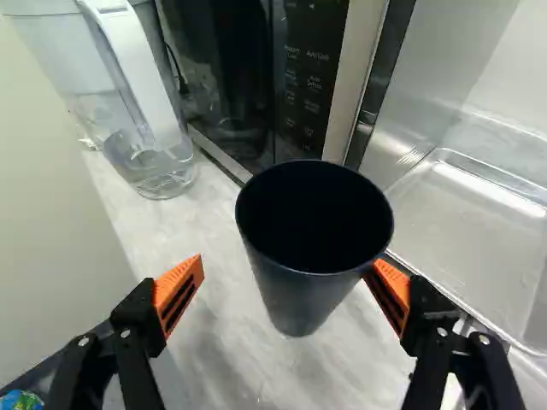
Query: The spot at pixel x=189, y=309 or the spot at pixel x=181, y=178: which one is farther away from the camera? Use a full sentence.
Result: Comparing the spot at pixel x=189, y=309 with the spot at pixel x=181, y=178, the object at greater depth is the spot at pixel x=181, y=178.
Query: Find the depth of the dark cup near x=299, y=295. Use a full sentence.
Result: The distance from the camera to the dark cup near x=299, y=295 is 111 millimeters.
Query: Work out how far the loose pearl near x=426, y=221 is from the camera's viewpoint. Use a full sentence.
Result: I don't see the loose pearl anywhere in the frame.
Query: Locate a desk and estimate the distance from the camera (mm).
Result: x=224, y=371, 195 millimeters
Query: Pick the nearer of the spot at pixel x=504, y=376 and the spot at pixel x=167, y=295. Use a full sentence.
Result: Comparing how far the spot at pixel x=504, y=376 and the spot at pixel x=167, y=295 are from the camera, the nearer is the spot at pixel x=504, y=376.
